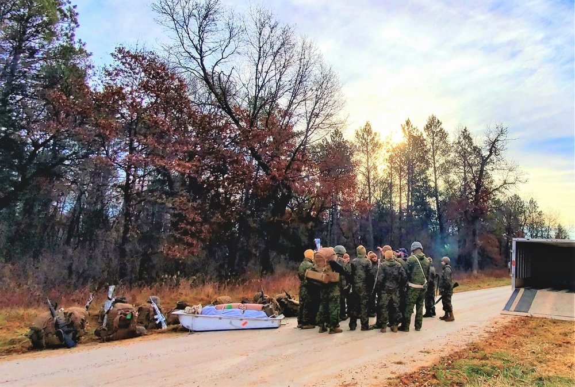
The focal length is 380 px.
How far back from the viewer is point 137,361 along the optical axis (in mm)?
7070

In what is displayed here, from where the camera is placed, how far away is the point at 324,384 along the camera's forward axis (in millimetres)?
5684

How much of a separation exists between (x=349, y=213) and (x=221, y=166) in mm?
11801

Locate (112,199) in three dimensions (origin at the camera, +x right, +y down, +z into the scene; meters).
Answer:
(-8.30, 0.30, 18.28)

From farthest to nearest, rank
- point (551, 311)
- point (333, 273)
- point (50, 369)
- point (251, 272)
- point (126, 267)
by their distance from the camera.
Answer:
point (251, 272) > point (126, 267) > point (551, 311) > point (333, 273) > point (50, 369)

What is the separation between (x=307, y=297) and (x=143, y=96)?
13.4 metres

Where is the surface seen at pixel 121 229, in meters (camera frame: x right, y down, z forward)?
(-7.76, 1.69, 17.91)

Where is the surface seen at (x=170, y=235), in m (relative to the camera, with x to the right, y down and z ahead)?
(-5.48, 1.96, 17.98)

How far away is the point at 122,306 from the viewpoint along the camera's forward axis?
9.41 meters

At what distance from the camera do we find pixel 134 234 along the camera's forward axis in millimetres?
17875

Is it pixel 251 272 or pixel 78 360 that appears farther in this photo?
pixel 251 272

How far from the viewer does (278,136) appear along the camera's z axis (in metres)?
21.3

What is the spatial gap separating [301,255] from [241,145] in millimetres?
8462

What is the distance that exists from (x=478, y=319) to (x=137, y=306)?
10.2 metres

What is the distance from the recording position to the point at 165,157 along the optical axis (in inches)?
694

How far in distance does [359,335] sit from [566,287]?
9.83 metres

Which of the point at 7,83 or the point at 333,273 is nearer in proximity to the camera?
the point at 333,273

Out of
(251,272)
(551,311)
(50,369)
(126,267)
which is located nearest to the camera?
(50,369)

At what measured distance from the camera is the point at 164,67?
19.5 metres

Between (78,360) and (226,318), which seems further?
(226,318)

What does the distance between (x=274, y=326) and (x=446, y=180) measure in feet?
131

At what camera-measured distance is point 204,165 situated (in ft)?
63.9

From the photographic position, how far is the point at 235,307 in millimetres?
10094
